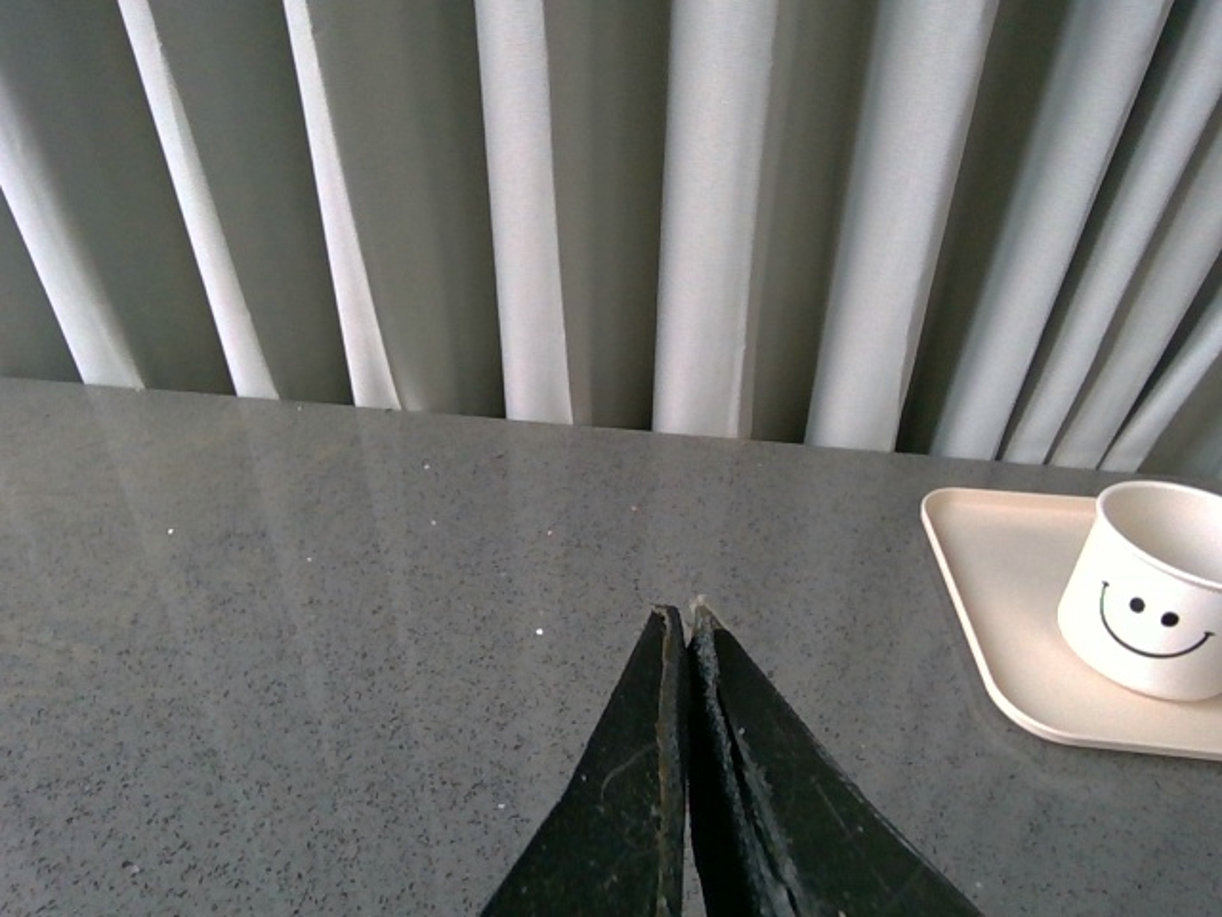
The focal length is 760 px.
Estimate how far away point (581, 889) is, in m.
0.057
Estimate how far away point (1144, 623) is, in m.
0.383
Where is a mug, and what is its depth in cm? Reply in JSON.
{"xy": [1146, 591], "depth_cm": 37.6}
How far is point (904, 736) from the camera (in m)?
0.385
